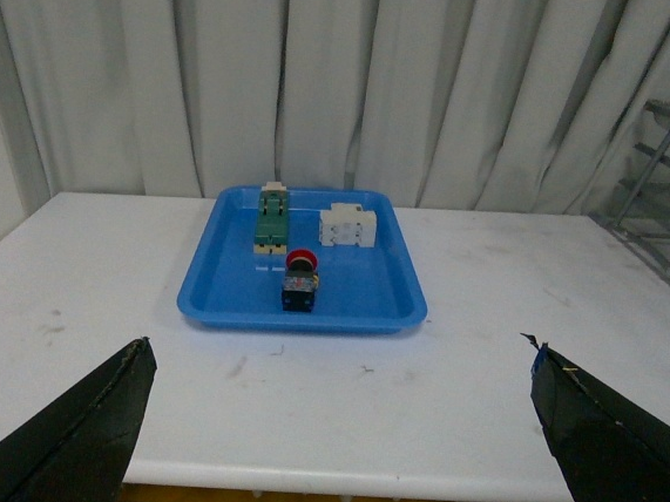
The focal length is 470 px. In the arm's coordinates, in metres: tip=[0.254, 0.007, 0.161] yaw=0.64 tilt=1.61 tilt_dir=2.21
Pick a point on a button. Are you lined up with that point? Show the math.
Button: at (298, 280)
Spot straight below the gripper: below the picture
Error right in the picture ~ 0.002 m
Error up in the picture ~ 0.355 m
Picture right, in the arm's axes = (cos(yaw), sin(yaw)) = (cos(0.64), sin(0.64)) = (0.802, 0.597)
Picture up, in the arm's axes = (-sin(yaw), cos(yaw)) = (-0.597, 0.802)
Move = error right * picture right + error up * picture up = 0.002 * (0.802, 0.597) + 0.355 * (-0.597, 0.802) = (-0.210, 0.286) m
New position = tip + move = (0.254, 0.007) + (-0.210, 0.286) = (0.044, 0.293) m
Distance to move = sqrt((-0.210)**2 + 0.286**2) = 0.355 m
Lined up (within 0.02 m)? 0.355 >= 0.02, so no
